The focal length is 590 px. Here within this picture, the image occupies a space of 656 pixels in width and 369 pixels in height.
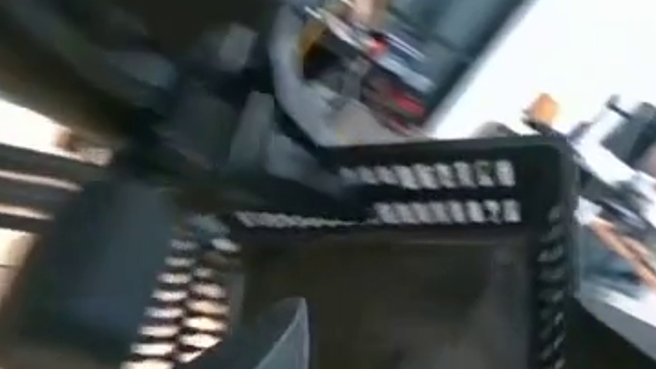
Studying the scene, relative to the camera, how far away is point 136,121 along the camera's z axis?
0.536 ft

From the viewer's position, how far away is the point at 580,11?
4.02m

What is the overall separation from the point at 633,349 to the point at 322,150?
0.13 metres

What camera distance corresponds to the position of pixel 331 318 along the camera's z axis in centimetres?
19.5

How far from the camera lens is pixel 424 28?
4.19 meters

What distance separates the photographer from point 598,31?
12.924ft

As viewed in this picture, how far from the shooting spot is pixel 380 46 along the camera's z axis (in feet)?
10.56

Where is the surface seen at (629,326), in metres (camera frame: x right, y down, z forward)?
(0.045, 0.021, 0.084)

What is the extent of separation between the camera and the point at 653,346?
0.08 metres

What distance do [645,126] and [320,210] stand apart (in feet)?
13.36

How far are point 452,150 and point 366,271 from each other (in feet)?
0.17

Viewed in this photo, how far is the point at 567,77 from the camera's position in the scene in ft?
13.16

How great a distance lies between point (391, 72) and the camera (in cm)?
338.4

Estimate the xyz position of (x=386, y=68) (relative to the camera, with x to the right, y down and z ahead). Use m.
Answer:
(0.337, -0.649, 3.364)

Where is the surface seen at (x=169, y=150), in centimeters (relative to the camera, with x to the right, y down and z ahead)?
(-4.2, -0.9, 16.5)
